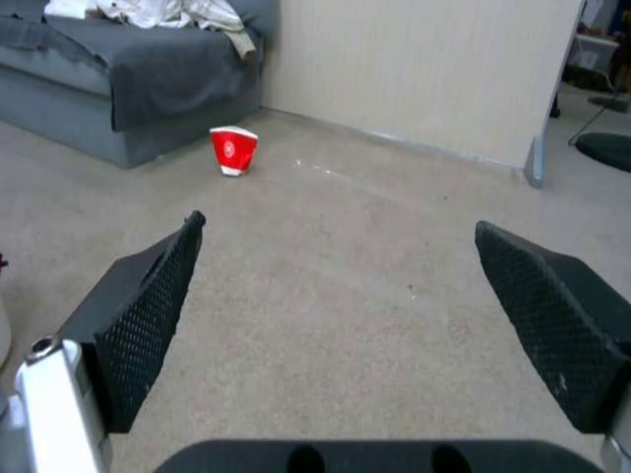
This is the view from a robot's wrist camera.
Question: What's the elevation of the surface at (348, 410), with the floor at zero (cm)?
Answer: 0.0 centimeters.

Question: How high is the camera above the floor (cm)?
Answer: 38.5 centimeters.

